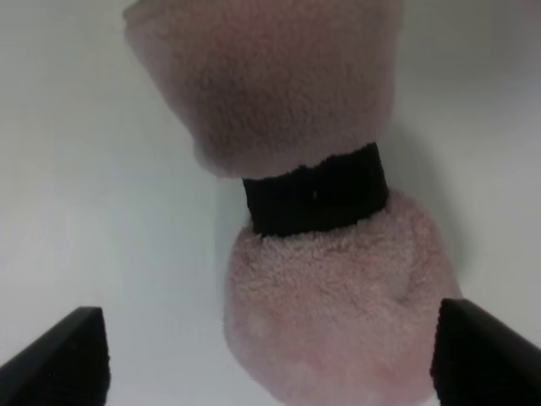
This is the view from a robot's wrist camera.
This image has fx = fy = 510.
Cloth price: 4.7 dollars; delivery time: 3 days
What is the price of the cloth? The cloth costs 4.7 dollars.
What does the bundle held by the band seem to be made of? Soft, fuzzy fabric
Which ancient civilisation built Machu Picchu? The Inca
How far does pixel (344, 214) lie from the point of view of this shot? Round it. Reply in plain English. The distance from the camera to pixel (344, 214) is 19 centimetres.
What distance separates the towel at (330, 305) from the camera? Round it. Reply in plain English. From the viewpoint of this photo, the towel at (330, 305) is 18 centimetres away.
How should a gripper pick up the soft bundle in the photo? Grip it gently across its narrow banded middle, closing enough that the soft fabric doesn't slip.
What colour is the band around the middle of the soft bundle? The band is black.
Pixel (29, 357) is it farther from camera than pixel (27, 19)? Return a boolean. false
